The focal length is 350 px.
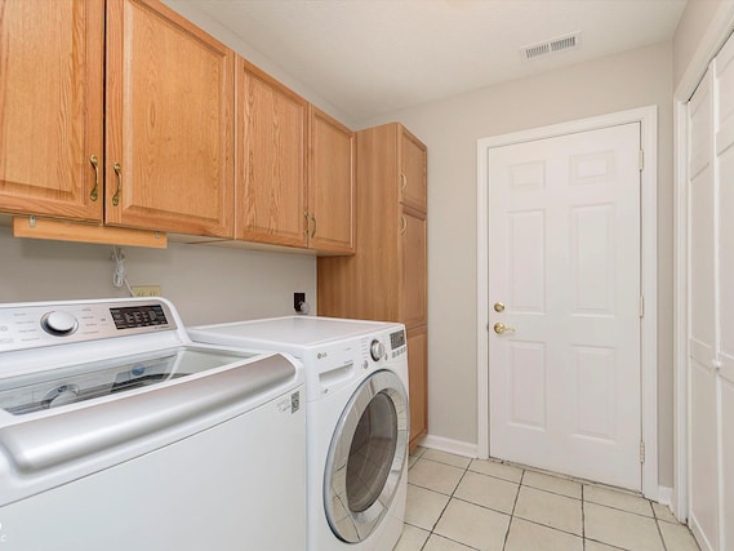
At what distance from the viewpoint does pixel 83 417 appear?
61cm

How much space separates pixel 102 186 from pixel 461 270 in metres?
2.01

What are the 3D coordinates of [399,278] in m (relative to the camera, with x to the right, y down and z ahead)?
(0.19, 0.02, 2.14)

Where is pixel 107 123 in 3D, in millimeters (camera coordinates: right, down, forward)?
(-766, -450, 1048)

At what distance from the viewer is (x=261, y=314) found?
203cm

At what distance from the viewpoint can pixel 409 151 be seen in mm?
2297

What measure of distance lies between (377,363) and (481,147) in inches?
66.8

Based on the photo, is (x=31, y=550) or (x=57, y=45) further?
(x=57, y=45)

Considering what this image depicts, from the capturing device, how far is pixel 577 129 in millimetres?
2106

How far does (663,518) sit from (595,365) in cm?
76

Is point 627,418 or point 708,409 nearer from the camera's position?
point 708,409

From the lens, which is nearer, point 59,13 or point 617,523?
point 59,13

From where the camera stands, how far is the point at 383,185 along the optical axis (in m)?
2.19

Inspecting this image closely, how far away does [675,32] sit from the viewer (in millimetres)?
1828

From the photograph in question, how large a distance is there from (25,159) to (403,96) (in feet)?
7.10

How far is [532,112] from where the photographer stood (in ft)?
7.34

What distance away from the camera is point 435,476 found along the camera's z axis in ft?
7.05

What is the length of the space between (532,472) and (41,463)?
2.43m

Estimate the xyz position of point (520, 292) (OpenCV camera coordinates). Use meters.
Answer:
(0.98, 0.11, 2.26)

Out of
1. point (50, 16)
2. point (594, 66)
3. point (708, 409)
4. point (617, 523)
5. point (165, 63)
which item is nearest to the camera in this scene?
point (50, 16)

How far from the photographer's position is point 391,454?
5.11 feet

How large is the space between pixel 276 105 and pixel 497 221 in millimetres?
1510

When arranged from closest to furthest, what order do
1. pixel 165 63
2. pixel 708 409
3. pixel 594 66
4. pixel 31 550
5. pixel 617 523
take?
1. pixel 31 550
2. pixel 165 63
3. pixel 708 409
4. pixel 617 523
5. pixel 594 66
